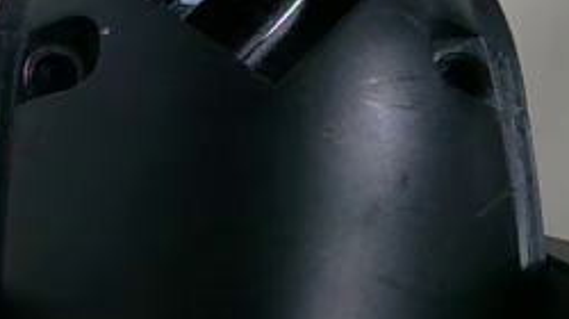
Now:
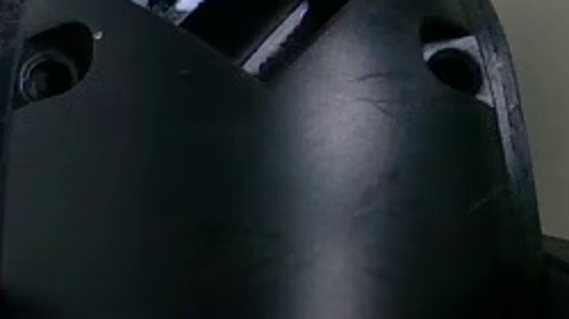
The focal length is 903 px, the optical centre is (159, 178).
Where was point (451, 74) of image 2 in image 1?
on the gripper
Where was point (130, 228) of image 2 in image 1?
moved
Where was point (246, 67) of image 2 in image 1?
on the gripper
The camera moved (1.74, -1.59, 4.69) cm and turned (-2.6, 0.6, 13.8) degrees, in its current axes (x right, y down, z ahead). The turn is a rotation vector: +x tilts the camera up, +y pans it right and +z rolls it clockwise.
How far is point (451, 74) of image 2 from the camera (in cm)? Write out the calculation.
Match in image 1: it moves with the camera, so can't triangulate
Depth by eye ≈ 9.4 cm
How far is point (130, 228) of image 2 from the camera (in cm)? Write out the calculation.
Match in image 1: it moved, so can't triangulate
Depth by eye ≈ 8.3 cm
